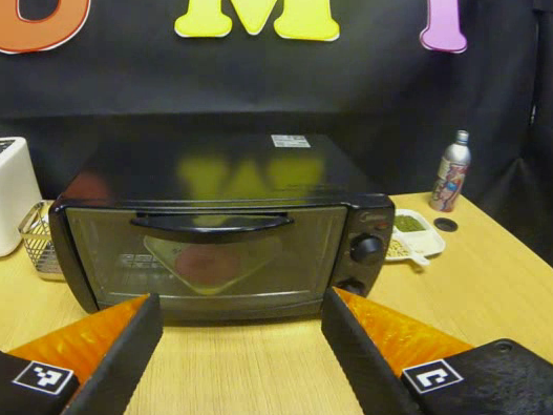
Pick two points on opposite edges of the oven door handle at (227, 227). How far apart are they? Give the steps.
Actual span ≈ 11.3 cm
Edge pixels: (140, 227), (278, 228)
Span in the image = √((278 − 140)² + (228 − 227)²) = 138 px
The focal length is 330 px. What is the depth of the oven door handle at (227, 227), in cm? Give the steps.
Depth = focal length × actual span ÷ span in the image = 330 × 11.3 ÷ 138 = 27.0 cm
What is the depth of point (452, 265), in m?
0.434
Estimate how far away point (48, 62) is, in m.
0.557
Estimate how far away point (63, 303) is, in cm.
34.7
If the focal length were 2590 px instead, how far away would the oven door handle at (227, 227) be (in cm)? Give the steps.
Depth = focal length × actual span ÷ span in the image = 2590 × 11.3 ÷ 138 = 212.1 cm
